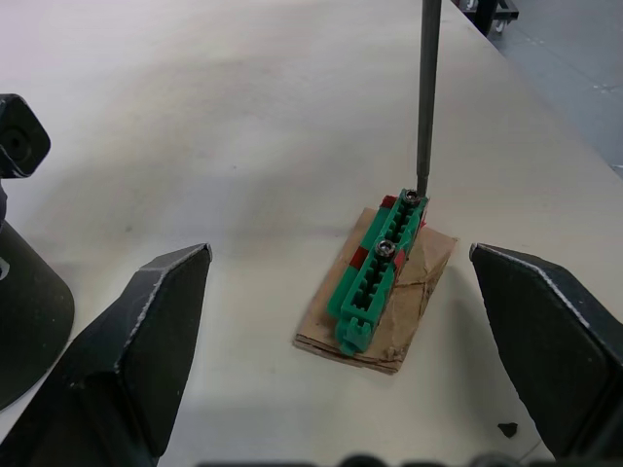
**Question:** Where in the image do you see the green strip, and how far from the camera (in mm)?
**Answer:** 380,275, 99 millimeters

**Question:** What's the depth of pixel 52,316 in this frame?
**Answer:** About 98 millimeters

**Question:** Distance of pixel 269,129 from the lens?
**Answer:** About 160 millimeters

